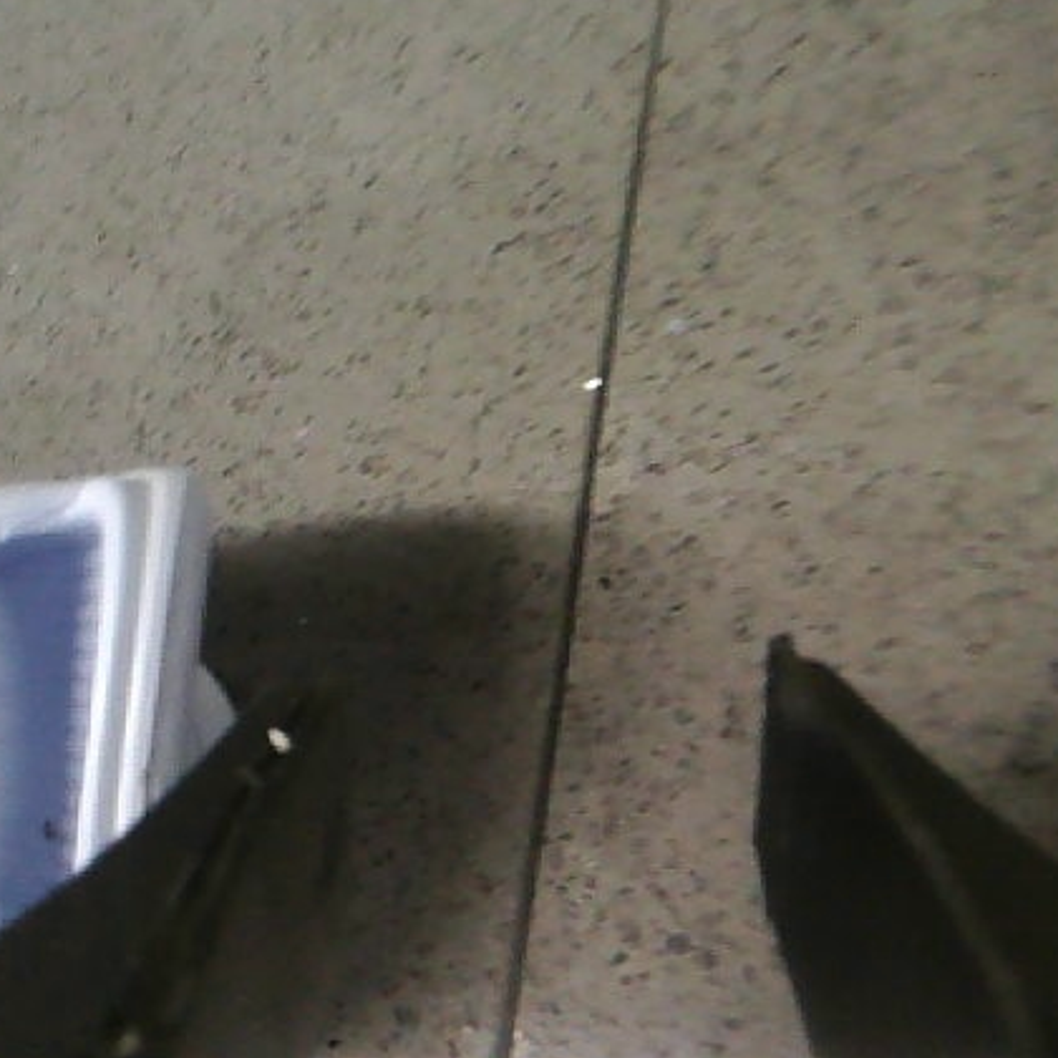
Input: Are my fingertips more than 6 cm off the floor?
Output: Yes.
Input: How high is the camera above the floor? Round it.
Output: The camera is at 21 cm.
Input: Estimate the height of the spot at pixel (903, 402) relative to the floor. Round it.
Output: Its height is 0 cm.
